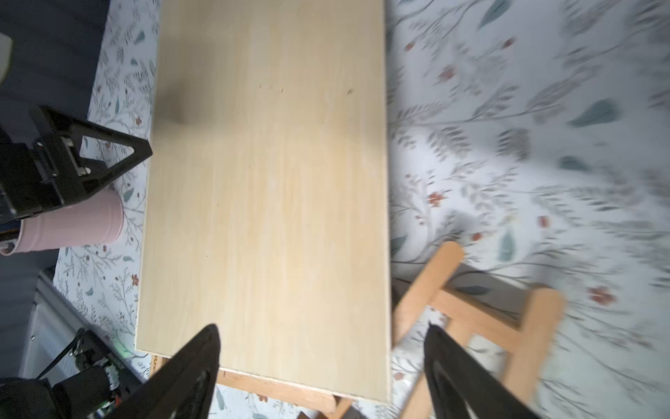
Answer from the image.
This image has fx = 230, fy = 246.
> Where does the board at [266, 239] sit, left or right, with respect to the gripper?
Left.
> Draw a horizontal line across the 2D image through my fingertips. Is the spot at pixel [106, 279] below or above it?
Above.
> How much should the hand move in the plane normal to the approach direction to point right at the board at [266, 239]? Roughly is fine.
Left 6 cm / down 5 cm.
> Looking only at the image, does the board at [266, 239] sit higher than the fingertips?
Yes.
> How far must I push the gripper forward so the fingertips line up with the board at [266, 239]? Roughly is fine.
14 cm.
